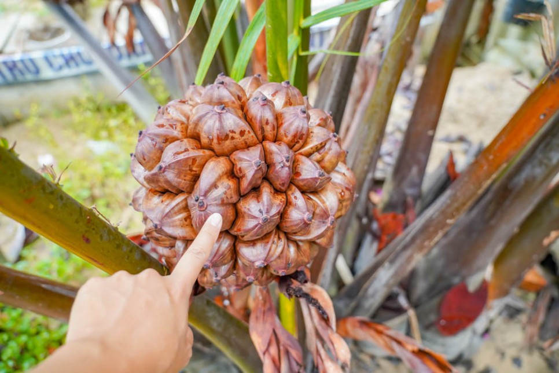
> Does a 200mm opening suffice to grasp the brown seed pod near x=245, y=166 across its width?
No.
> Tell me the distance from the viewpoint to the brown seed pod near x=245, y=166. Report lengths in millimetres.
493mm or so.
